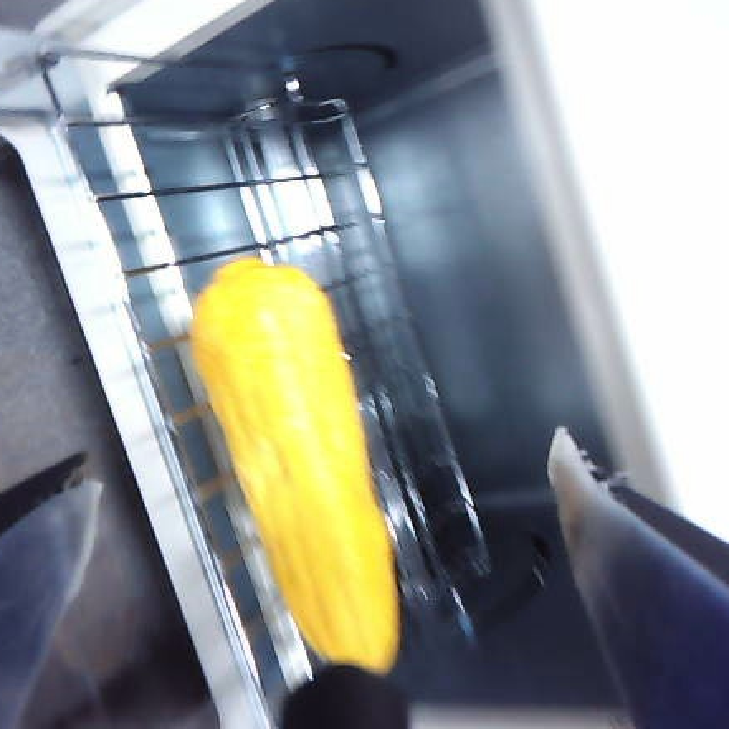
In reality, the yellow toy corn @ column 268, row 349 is 1.6in wide.
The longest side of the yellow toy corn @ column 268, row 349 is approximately 5.1in.
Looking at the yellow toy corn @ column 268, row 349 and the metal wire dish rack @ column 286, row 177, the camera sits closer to the yellow toy corn.
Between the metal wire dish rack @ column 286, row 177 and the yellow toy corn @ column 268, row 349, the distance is 7.4in.
